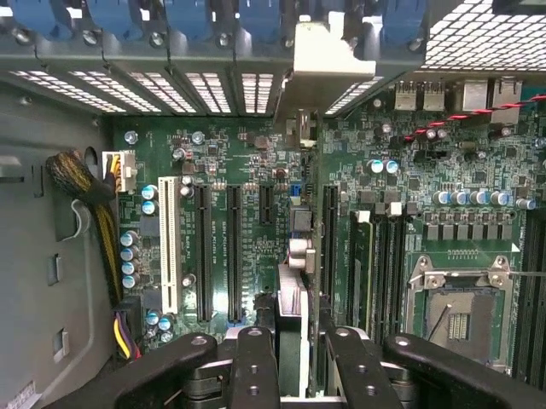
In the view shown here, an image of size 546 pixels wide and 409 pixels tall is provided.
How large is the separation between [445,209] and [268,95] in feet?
0.487

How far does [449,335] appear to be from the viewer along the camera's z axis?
9.23 inches

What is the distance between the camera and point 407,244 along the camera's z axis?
0.228 meters

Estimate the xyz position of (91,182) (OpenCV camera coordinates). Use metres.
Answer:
(-0.081, -0.012, 0.150)

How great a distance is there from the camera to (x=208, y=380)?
9.7 centimetres

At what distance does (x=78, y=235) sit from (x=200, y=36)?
0.135 metres

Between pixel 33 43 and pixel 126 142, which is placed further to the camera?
pixel 126 142

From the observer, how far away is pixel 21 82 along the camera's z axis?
124 mm

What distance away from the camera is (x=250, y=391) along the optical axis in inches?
3.01

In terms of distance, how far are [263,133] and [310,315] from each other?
0.127 meters

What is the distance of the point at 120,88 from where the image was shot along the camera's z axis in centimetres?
13.9

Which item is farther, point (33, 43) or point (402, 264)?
point (402, 264)

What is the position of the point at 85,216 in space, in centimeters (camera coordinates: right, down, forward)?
(-9.7, 0.4, 17.4)

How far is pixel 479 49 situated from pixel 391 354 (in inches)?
5.56

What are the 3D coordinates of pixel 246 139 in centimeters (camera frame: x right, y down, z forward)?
(-1.6, -4.4, 21.4)

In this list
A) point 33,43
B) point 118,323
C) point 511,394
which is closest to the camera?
point 511,394

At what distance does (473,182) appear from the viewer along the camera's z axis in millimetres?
226

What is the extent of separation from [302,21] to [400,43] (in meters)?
0.032

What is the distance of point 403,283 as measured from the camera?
229 mm

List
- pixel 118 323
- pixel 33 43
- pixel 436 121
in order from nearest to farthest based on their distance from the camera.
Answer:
pixel 33 43 → pixel 118 323 → pixel 436 121

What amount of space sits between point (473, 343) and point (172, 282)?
0.697 ft

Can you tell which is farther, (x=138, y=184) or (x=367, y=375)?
(x=138, y=184)

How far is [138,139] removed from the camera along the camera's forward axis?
8.31 inches
